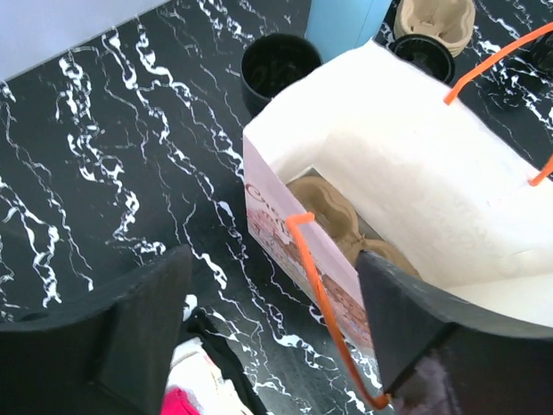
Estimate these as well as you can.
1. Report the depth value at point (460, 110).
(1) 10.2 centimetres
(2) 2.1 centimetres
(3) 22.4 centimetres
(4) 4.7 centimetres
(3) 22.4 centimetres
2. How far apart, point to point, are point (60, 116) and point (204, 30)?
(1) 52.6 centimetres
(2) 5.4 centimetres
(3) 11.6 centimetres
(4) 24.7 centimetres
(4) 24.7 centimetres
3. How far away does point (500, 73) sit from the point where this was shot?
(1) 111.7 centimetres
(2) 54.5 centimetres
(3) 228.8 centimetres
(2) 54.5 centimetres
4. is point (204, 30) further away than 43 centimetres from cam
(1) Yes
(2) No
(1) Yes
